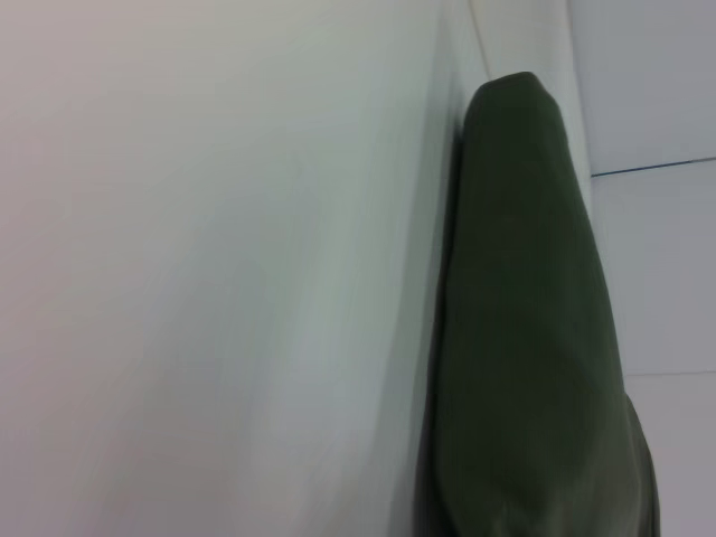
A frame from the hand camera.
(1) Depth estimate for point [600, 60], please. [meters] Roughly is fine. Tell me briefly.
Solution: Depth: 0.99 m.
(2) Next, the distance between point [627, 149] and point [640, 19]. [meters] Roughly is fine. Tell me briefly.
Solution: 0.23 m
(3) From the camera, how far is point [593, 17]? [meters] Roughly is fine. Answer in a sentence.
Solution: I'd estimate 0.94 m.
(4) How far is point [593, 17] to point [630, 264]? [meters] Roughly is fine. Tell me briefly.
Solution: Approximately 0.37 m.
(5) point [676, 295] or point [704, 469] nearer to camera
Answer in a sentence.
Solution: Point [704, 469] is closer.
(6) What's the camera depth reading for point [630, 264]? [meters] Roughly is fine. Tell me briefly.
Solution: Estimated at 1.05 m.
